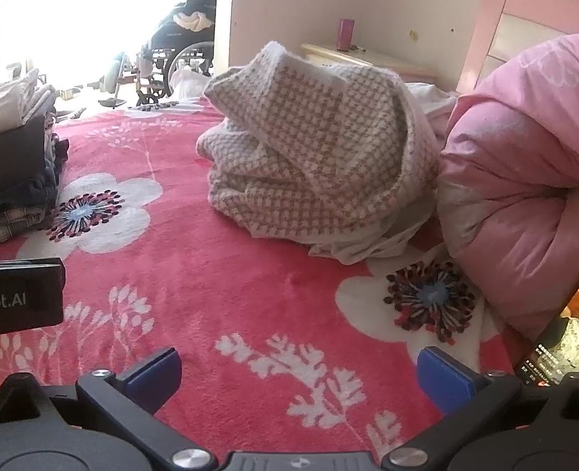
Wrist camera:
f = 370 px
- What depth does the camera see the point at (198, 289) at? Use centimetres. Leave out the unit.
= 36.6
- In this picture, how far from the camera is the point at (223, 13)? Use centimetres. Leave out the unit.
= 164.7
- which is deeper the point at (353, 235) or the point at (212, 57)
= point at (212, 57)
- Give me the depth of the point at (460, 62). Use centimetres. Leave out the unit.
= 136.7
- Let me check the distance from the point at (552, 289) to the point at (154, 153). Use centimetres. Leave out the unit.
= 64.7
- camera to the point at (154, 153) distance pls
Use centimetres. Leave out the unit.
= 64.2
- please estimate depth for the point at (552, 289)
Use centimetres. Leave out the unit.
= 28.6
